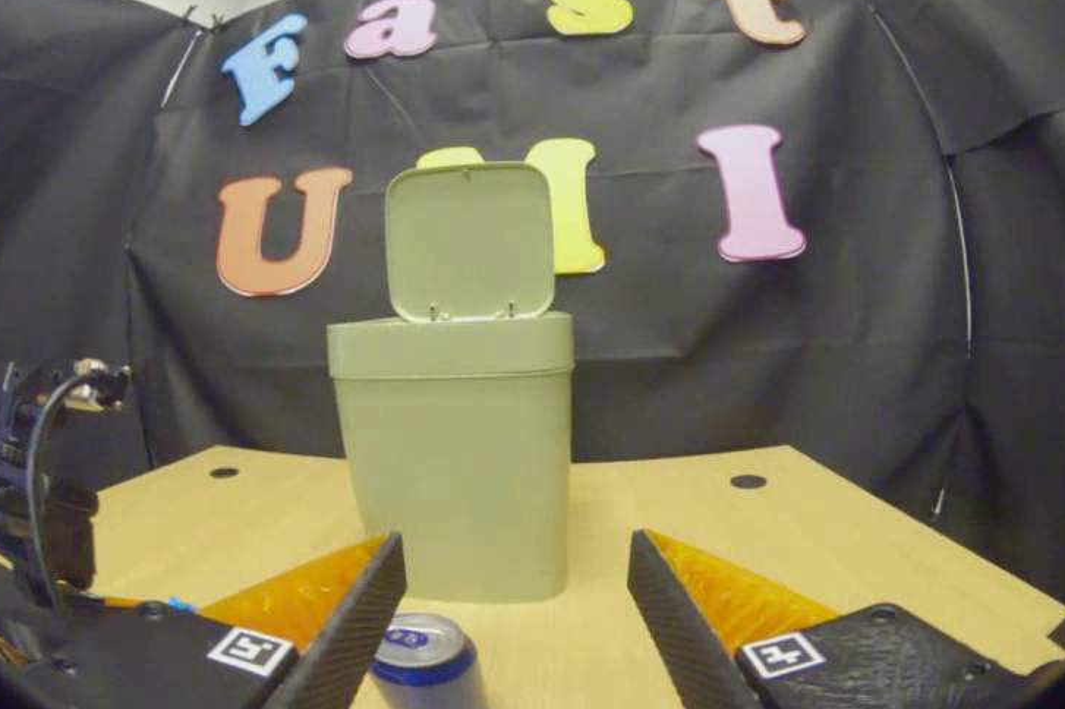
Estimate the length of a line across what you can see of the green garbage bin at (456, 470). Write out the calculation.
Physical size ≈ 18.1 cm
Edges: (336, 391), (570, 377)
Apparent size = √((570 − 336)² + (391 − 377)²) = 234 px
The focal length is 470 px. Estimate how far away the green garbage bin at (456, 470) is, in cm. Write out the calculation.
Distance from the camera = focal length × physical size ÷ apparent size = 470 × 18.1 ÷ 234 = 36.4 cm
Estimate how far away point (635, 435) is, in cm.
81.9
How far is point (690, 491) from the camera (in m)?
0.622
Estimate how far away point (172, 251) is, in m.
0.841
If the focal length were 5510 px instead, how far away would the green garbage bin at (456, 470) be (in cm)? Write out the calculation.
Distance from the camera = focal length × physical size ÷ apparent size = 5510 × 18.1 ÷ 234 = 426.2 cm
